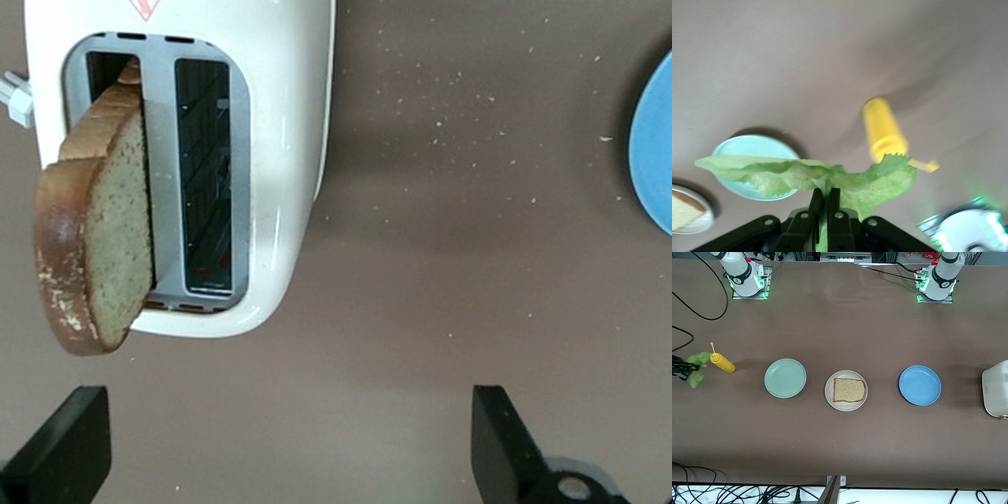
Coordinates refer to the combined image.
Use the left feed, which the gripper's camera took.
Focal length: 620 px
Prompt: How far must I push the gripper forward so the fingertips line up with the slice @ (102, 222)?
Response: Roughly 3.5 inches.

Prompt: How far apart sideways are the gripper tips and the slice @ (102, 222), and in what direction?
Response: Looks like 3.3 inches to the left.

